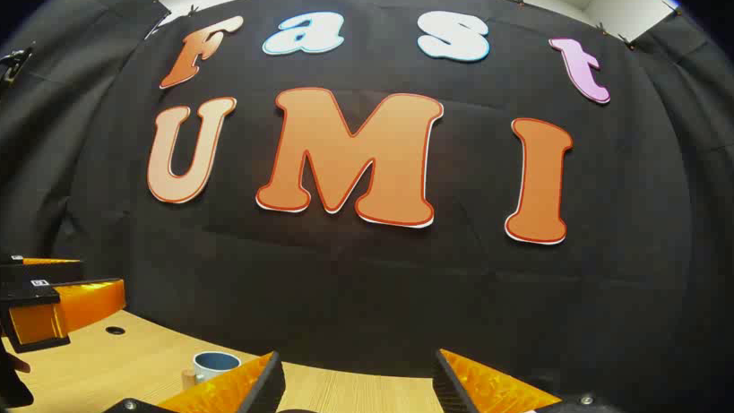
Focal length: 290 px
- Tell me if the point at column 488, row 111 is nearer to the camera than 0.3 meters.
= No
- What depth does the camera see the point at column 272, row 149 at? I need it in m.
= 0.565
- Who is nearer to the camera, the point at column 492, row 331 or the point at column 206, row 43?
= point at column 492, row 331
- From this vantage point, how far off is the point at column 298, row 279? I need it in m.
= 0.531
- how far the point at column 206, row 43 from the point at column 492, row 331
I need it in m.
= 1.160
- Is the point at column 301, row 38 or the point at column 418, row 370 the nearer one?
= point at column 418, row 370
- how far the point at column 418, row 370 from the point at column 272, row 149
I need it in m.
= 0.600
